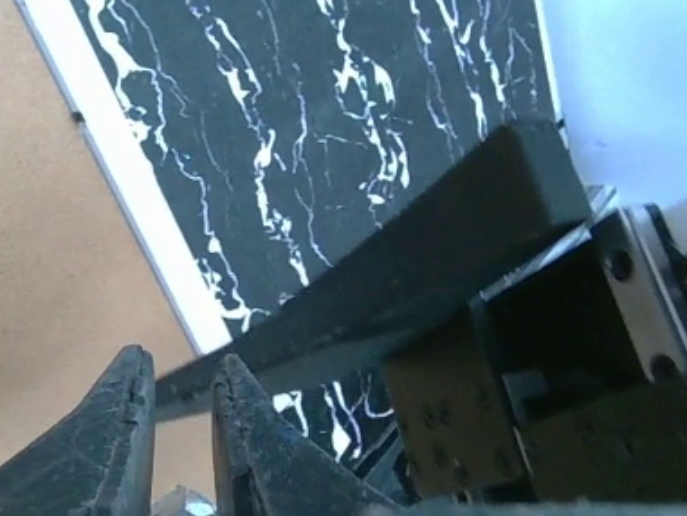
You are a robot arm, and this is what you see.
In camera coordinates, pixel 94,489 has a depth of 3.1in.
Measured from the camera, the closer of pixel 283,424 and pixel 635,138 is pixel 283,424.
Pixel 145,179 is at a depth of 12.2in.
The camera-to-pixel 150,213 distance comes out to 12.3in.
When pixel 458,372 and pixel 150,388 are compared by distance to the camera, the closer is pixel 150,388.
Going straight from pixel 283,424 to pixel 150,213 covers 8.9in.
